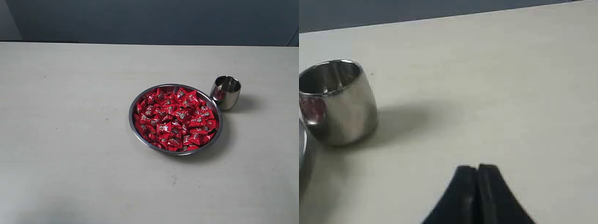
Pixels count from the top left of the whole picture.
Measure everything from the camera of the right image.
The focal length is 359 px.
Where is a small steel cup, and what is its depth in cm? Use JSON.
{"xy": [336, 101], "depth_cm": 35.6}
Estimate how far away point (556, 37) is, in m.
0.577
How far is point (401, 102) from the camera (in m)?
0.452
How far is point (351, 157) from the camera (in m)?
0.379
